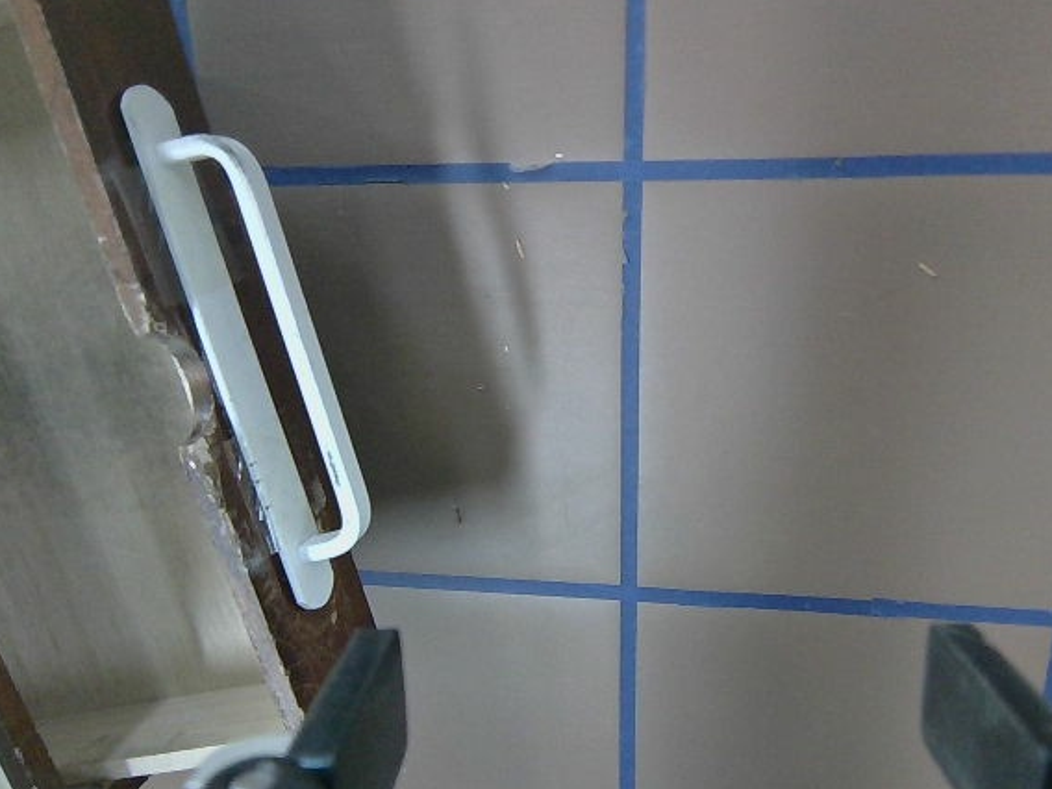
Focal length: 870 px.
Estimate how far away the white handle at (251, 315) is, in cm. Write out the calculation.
True size ≈ 16.2 cm
Edges: (190, 136), (334, 555)
Size in pixels = √((334 - 190)² + (555 - 136)²) = 443 px
Distance from the camera = focal length · true size / size in pixels = 870 · 16.2 / 443 = 31.8 cm
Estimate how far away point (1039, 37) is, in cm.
38.5
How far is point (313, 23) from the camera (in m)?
0.434
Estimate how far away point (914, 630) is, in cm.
48.5
